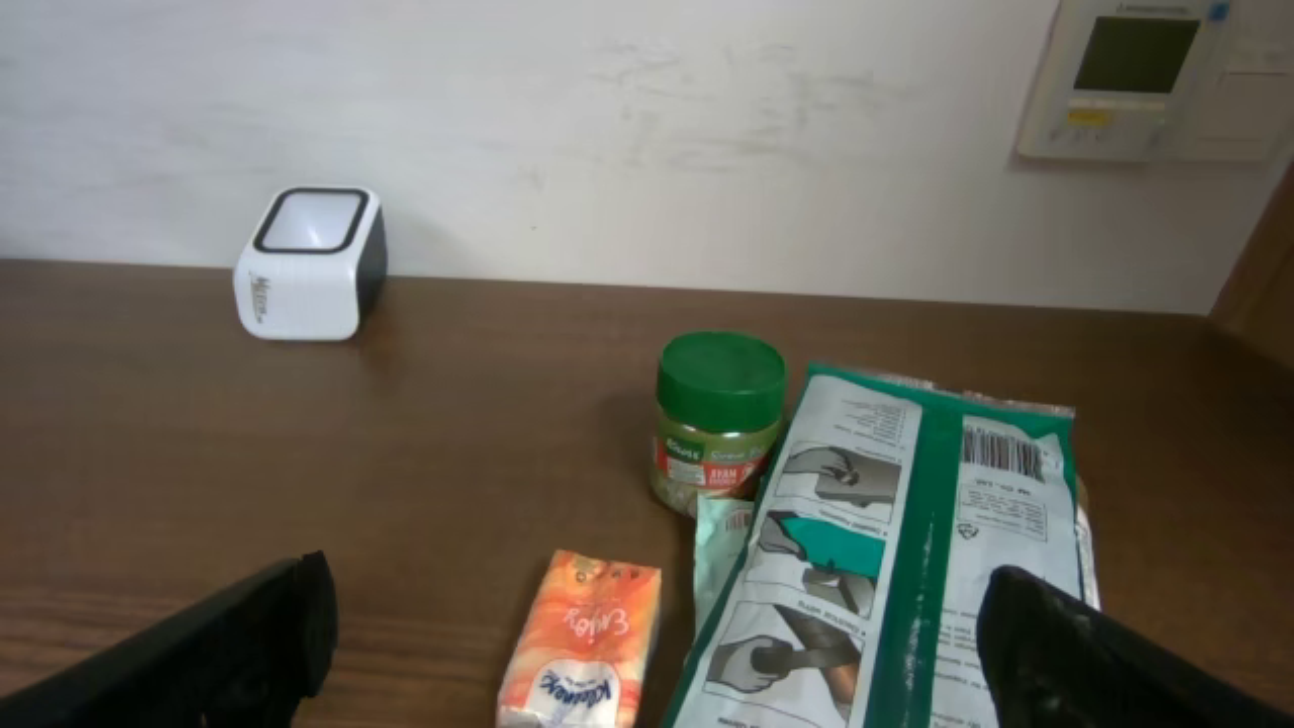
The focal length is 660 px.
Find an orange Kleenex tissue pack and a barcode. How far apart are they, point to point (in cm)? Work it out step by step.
Orange Kleenex tissue pack: pixel (577, 668), depth ~ 24.3 cm
Barcode: pixel (1007, 453), depth ~ 31.5 cm
Offset across the image ~ 21.2 cm
Depth offset = 31.5 - 24.3 = 7.2 cm
Distance = sqrt(offset across the image**2 + depth offset**2) = sqrt(21.2**2 + 7.2**2) = 22.4 cm
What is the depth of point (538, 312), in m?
0.567
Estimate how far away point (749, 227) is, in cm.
59.7
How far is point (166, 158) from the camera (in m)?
0.577
